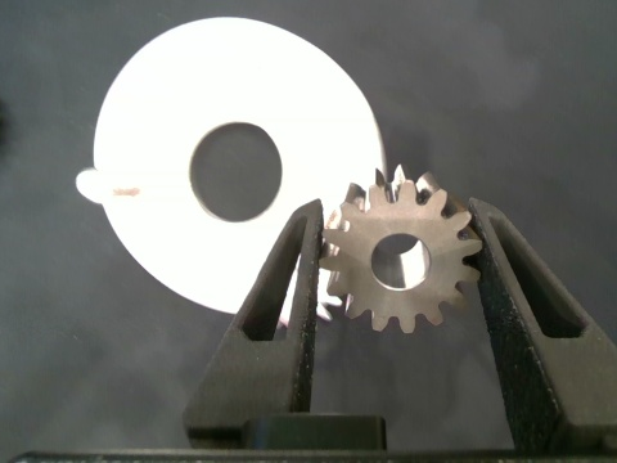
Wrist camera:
**Question:** At what distance from the camera does the point at (59, 120) appear?
**Answer:** approximately 22.3 cm

**Question:** At what distance from the camera does the gear located at (397, 261) appear?
**Answer:** approximately 11.4 cm

**Question:** At what distance from the camera does the point at (392, 103) appear?
**Answer:** approximately 19.1 cm

